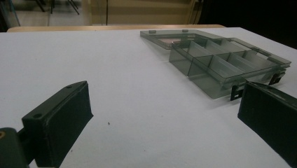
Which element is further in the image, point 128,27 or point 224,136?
point 128,27

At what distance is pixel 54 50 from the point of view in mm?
290

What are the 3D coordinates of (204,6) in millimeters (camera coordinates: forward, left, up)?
(1483, -556, 758)

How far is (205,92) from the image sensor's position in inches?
9.50

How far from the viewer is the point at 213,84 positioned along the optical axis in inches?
8.81

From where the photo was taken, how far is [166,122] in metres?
0.186

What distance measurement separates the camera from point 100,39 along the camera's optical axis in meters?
0.356

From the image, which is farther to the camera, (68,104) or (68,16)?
(68,16)

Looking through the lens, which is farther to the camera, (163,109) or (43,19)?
(43,19)

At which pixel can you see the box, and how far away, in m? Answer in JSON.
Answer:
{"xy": [224, 66], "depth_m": 0.250}

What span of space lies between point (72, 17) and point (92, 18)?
1.466 metres

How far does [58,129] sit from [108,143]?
105mm

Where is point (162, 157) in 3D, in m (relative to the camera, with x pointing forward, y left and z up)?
(0.150, -0.014, -0.074)

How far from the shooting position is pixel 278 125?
7.1 cm

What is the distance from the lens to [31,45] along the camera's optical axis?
29.6 cm

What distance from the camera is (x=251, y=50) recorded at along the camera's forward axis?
31.1 cm

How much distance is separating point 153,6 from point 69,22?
59.21 inches

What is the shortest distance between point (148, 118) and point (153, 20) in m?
1.692
